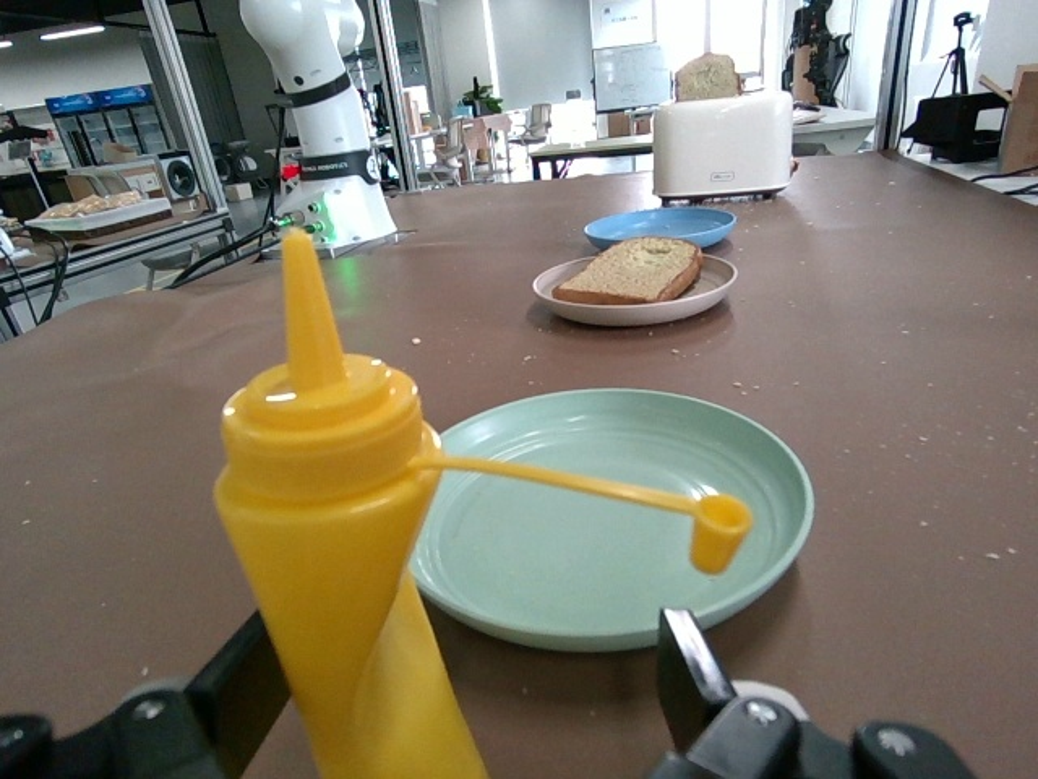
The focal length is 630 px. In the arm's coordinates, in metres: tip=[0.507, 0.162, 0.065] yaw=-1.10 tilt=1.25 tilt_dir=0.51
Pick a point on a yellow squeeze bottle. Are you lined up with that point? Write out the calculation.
Yellow squeeze bottle: pixel (341, 537)
Going straight down, the gripper lands: below the image
Error right in the image ~ -0.012 m
Error up in the image ~ -0.041 m, after correcting for the viewing angle (in raw pixels, the point is above the landing spot)
Image right, in the arm's axes = (cos(yaw), sin(yaw)) = (cos(-1.10), sin(-1.10)) = (0.454, -0.891)
Image up, in the arm's axes = (-sin(yaw), cos(yaw)) = (0.891, 0.454)
Move = error right * image right + error up * image up = -0.012 * (0.454, -0.891) + (-0.041) * (0.891, 0.454) = (-0.042, -0.008) m
New position = tip + move = (0.507, 0.162) + (-0.042, -0.008) = (0.465, 0.154) m
Length of the move = sqrt((-0.042)**2 + (-0.008)**2) = 0.043 m
Lined up (within 0.02 m)? 0.043 >= 0.02, so no
